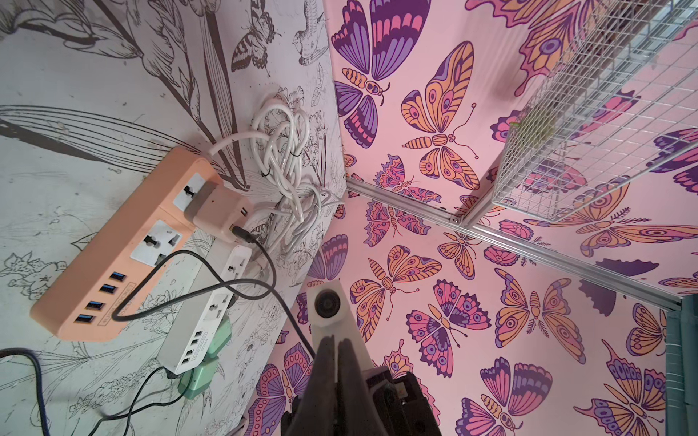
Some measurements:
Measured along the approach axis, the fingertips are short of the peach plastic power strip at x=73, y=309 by 6 centimeters.
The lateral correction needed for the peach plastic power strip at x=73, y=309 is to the left.
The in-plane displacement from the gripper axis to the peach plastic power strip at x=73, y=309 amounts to 18 centimeters left and 4 centimeters down.
